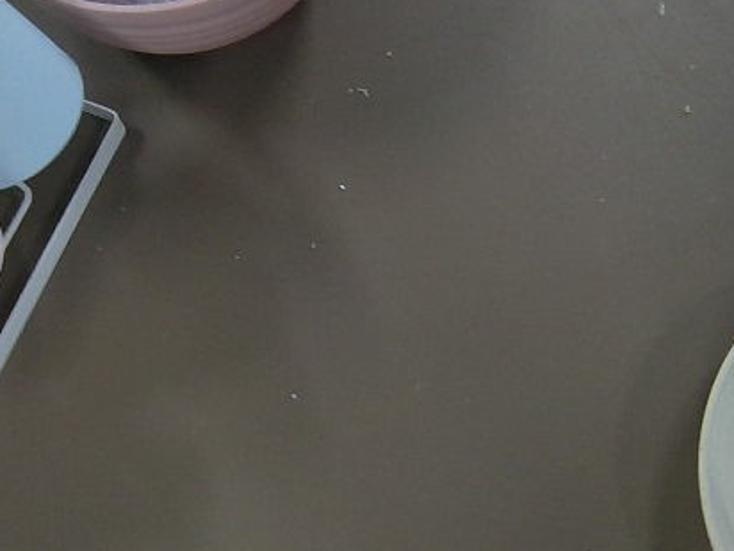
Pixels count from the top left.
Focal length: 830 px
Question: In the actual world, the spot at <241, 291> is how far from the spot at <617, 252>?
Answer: 7.4 inches

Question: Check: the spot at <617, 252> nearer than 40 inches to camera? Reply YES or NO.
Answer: YES

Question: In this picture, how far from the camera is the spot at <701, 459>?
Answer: 14.3 inches

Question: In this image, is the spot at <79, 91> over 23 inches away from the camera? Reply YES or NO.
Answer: NO

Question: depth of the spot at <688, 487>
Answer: 15.2 inches

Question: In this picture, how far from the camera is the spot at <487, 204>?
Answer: 16.8 inches

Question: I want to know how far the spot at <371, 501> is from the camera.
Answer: 15.1 inches

